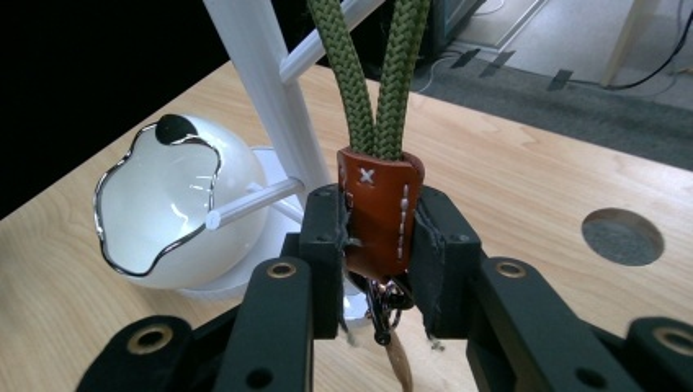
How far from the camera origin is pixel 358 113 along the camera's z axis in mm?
84

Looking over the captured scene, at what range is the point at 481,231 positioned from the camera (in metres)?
0.284

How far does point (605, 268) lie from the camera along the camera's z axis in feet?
0.805

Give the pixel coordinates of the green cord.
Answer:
(394, 79)

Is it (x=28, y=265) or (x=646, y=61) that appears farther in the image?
(x=646, y=61)

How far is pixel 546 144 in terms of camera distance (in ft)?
1.066

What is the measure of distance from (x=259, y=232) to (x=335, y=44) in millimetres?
213

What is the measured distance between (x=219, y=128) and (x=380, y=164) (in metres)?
0.213

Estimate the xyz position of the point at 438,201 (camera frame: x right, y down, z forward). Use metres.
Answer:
(0.024, 0.002, 0.092)

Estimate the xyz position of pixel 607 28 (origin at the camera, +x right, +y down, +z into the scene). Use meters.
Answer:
(1.074, -0.687, 1.448)

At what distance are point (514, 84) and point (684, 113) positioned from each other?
517 millimetres

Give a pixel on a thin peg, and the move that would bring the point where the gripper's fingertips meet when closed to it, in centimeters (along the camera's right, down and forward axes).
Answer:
(249,204), offset (-4.6, -0.3, 2.5)

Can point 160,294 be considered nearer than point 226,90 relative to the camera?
Yes

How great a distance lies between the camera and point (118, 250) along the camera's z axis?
0.270 meters

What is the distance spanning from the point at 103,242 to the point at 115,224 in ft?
0.069

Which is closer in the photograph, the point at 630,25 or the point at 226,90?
the point at 226,90

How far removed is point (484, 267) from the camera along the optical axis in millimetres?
72

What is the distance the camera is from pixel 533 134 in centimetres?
33.6

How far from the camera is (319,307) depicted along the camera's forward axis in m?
0.077
